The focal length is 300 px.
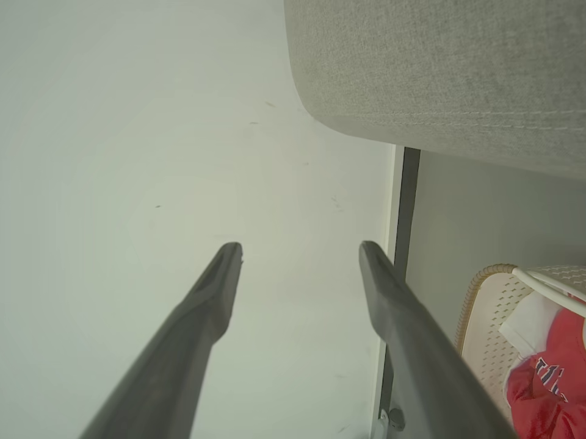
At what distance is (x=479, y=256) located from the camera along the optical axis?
55.4 centimetres

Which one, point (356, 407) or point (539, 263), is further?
point (356, 407)

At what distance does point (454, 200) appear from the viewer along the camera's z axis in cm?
60.7

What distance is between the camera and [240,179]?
648 millimetres

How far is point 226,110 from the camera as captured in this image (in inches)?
23.56

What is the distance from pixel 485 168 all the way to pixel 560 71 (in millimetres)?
490

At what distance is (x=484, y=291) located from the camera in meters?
0.39

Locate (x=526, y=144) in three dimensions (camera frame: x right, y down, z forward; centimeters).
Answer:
(11.7, -3.8, 14.2)

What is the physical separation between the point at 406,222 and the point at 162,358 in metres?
0.76

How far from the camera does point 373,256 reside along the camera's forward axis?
0.10 meters

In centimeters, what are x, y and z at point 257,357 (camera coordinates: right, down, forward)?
(-10.6, 40.0, 82.9)

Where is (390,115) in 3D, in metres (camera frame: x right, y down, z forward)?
(0.075, -0.080, 0.230)

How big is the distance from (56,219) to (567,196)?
0.88 metres

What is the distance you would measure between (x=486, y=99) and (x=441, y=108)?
36 millimetres

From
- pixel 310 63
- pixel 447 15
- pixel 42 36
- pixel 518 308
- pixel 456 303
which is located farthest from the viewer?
pixel 456 303

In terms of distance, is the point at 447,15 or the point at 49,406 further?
the point at 49,406

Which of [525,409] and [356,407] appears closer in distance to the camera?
[525,409]

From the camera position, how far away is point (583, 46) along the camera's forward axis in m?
0.09

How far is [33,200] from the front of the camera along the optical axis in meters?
0.58

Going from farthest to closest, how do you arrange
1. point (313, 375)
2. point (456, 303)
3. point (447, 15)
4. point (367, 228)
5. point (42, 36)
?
point (313, 375), point (367, 228), point (456, 303), point (42, 36), point (447, 15)

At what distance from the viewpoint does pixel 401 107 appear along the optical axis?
0.21m

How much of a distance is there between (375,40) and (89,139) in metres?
0.57

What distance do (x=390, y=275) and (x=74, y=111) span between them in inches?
25.88
